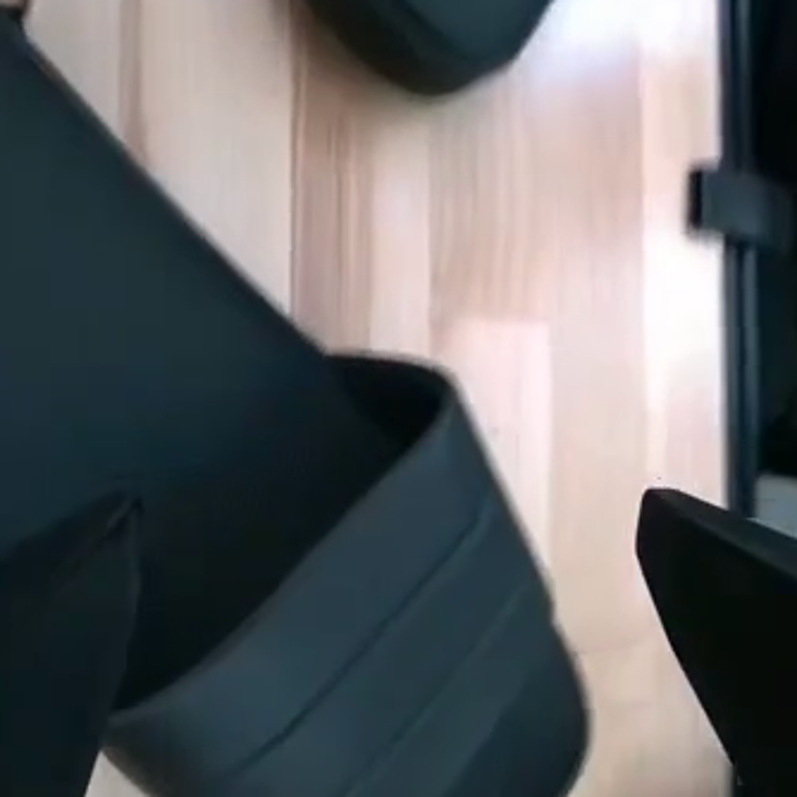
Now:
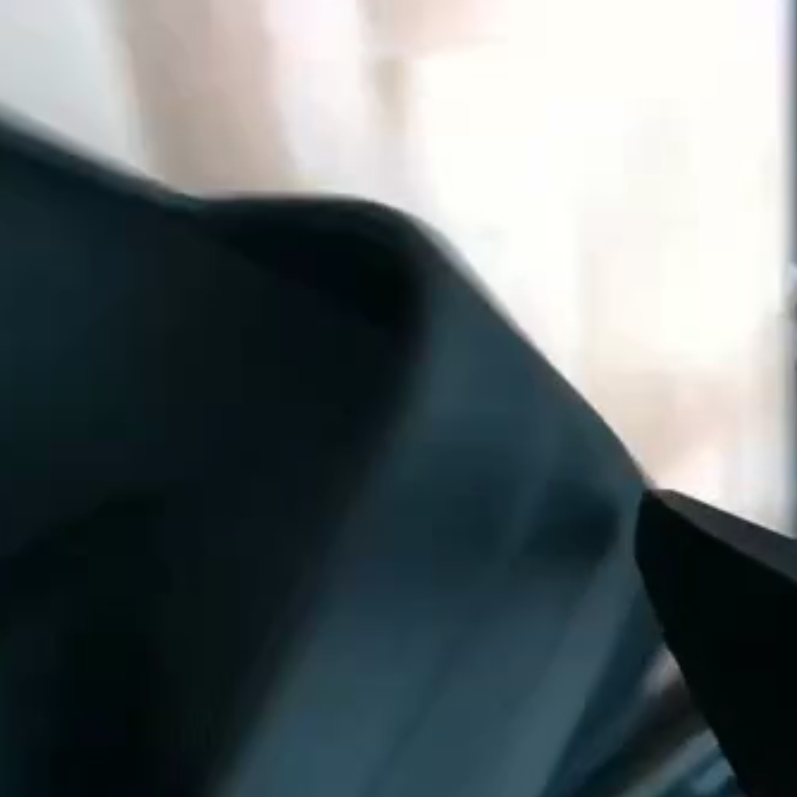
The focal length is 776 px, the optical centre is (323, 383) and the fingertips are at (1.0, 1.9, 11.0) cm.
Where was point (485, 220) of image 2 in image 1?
[496, 422]
